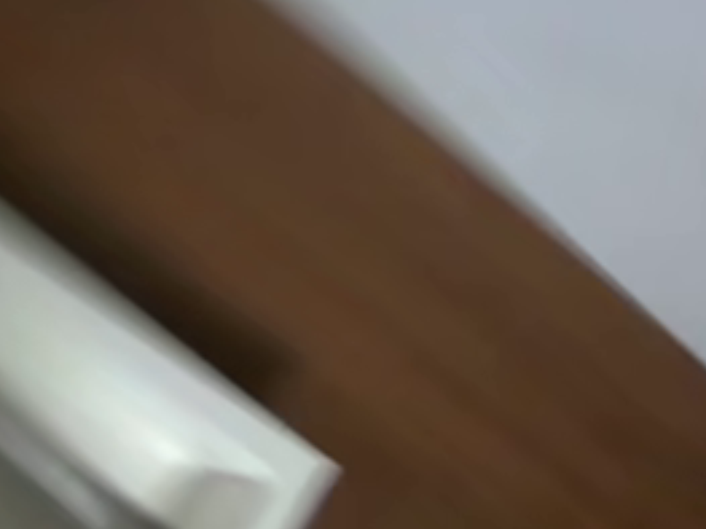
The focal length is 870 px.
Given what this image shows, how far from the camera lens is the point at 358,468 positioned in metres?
0.426

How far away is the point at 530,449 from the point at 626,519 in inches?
2.67

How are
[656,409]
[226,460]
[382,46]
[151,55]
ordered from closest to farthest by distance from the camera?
[226,460] < [151,55] < [382,46] < [656,409]

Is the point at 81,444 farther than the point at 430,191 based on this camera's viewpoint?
No

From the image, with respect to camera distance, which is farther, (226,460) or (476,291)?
(476,291)

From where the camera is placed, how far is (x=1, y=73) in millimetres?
392

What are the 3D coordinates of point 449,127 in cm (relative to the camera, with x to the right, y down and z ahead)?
(4.8, -7.1, 48.1)

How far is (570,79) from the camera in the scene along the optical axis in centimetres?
41.4

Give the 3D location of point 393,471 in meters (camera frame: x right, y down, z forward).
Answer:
(0.019, 0.102, 0.434)

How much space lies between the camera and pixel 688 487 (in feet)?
1.667

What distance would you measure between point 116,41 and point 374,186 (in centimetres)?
15.0

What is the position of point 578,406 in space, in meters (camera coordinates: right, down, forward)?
(0.118, 0.077, 0.489)

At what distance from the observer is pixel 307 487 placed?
35.9cm

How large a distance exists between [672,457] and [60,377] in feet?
1.106

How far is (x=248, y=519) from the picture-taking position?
35.0 cm

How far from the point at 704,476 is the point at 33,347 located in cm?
37.3

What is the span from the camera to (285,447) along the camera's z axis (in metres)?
0.359

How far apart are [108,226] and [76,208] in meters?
0.017

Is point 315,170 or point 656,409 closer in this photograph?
point 315,170

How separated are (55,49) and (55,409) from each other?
173 mm

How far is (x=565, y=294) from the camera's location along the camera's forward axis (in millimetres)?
501

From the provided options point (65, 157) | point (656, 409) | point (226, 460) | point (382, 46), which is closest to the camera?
point (226, 460)

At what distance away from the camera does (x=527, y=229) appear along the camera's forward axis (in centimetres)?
50.1
